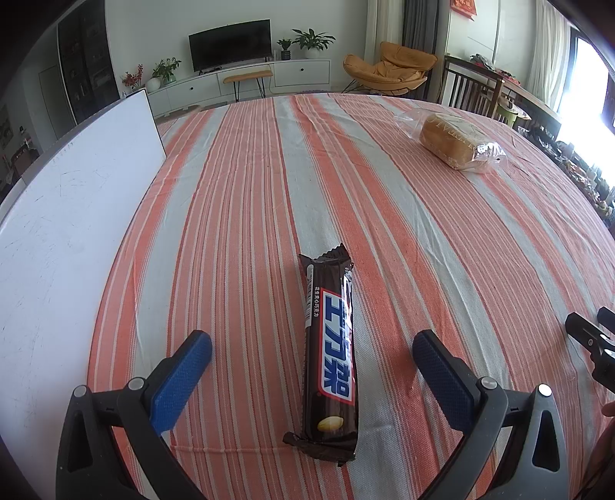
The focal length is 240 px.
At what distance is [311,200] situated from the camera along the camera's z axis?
0.176 m

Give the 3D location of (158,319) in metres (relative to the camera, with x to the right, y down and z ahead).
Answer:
(-0.091, 0.033, 0.118)

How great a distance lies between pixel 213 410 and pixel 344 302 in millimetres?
84

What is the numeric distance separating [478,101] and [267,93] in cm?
207.3

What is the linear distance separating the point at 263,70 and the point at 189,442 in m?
2.700

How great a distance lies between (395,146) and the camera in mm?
238

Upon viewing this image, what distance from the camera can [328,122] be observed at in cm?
27.5

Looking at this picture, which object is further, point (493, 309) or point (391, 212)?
point (391, 212)

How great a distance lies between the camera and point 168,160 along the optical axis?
23.3cm

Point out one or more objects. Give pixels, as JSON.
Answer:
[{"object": "clear plastic bag", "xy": [456, 144]}]

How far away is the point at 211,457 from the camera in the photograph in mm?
77

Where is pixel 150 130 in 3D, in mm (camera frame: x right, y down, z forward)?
(-179, -150, 188)

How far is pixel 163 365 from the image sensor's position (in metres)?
0.072

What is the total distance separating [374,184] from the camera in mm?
189

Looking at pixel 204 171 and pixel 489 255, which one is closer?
pixel 489 255

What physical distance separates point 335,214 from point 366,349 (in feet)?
0.316

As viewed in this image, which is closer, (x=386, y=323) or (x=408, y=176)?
(x=386, y=323)

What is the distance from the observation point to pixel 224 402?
3.71 inches
